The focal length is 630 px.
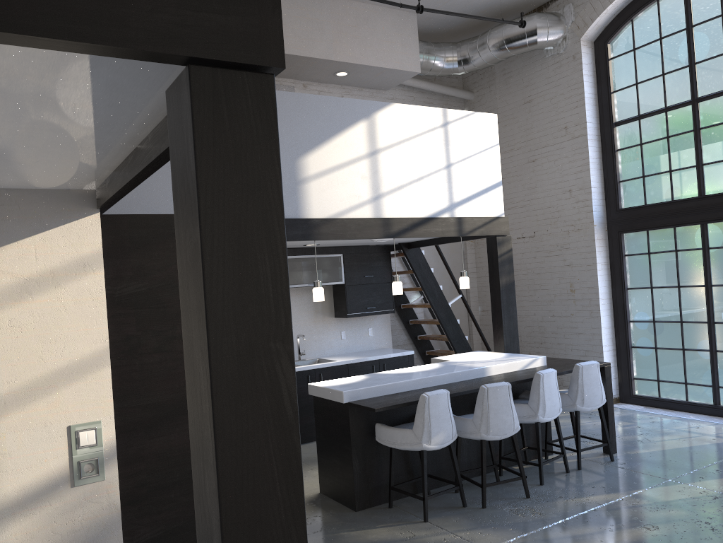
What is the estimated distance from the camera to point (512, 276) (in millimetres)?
6708

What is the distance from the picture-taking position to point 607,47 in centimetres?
806

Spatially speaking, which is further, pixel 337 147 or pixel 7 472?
pixel 337 147

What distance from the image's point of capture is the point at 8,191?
2539mm

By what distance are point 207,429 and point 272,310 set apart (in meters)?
0.24

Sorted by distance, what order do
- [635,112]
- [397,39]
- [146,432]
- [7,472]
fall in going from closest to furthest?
[7,472], [146,432], [635,112], [397,39]

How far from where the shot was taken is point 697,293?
23.9 feet

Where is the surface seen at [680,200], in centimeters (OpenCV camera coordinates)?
(374, -95, 734)

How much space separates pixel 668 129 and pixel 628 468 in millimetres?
4179

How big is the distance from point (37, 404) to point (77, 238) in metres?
0.70

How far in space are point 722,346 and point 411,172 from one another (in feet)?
13.6

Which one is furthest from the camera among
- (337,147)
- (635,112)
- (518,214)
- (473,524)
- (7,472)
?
(518,214)

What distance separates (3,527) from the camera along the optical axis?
97.7 inches

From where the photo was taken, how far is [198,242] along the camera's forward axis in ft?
3.54

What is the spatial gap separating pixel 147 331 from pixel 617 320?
22.4ft

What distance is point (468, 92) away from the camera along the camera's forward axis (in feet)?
32.1

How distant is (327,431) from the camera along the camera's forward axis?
529 centimetres

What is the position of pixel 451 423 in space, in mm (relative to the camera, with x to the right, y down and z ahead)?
(690, 1086, 4795)

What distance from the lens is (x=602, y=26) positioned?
8.02 meters

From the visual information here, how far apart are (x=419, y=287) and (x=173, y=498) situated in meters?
6.06

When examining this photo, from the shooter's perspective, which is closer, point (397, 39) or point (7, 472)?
point (7, 472)

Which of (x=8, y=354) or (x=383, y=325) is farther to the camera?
(x=383, y=325)

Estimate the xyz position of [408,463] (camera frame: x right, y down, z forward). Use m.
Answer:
(0.39, 1.52, 5.22)
